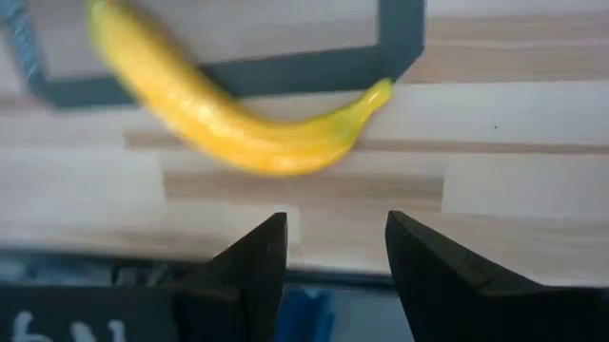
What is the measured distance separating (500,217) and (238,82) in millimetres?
210

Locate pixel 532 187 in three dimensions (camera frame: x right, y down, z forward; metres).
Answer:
(0.149, 0.010, 0.203)

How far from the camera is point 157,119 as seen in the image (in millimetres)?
245

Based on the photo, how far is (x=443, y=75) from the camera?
0.19 meters

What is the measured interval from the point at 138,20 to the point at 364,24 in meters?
0.15

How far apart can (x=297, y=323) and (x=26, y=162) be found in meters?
0.31

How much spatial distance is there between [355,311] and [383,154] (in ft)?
0.47

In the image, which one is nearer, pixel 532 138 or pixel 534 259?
pixel 532 138

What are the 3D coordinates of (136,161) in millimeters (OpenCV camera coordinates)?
(-151, -10, 265)

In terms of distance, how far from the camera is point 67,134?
272mm

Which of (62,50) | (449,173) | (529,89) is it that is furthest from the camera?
(62,50)

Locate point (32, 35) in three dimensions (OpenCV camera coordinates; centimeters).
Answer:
(-22.4, -11.1, 24.4)

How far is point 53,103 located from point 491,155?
1.156 feet

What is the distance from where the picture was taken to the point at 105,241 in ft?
1.02

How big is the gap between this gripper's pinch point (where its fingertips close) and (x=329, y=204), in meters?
0.13

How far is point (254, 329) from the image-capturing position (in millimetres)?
66

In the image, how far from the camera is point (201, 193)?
0.857ft

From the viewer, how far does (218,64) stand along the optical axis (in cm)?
21.9

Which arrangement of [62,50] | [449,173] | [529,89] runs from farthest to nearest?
[62,50] → [449,173] → [529,89]

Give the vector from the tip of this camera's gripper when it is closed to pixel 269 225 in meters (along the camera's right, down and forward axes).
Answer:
(-0.022, -0.003, -0.021)

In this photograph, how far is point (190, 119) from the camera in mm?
202

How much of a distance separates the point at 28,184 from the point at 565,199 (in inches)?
18.37

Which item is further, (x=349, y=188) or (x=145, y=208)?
(x=145, y=208)

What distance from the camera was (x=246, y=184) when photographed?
0.814 feet

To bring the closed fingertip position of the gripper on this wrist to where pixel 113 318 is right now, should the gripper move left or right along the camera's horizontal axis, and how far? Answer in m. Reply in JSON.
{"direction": "left", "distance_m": 0.033}

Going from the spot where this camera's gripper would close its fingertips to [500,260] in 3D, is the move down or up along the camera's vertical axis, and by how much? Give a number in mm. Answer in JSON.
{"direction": "down", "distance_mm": 47}

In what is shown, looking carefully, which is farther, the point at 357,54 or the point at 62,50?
the point at 62,50
